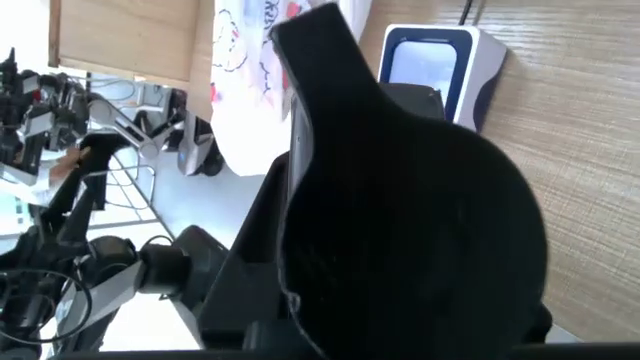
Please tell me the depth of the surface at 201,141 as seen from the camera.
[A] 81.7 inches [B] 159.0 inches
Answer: [A]
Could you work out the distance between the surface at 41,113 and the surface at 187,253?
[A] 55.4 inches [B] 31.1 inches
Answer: [A]
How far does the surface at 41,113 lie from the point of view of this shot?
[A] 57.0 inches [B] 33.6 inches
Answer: [A]
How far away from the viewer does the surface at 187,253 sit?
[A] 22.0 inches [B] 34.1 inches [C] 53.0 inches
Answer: [A]
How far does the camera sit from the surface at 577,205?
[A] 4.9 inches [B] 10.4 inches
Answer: [B]
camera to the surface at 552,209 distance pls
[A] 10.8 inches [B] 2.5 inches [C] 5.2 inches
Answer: [A]
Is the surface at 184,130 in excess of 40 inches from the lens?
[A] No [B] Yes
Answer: [B]
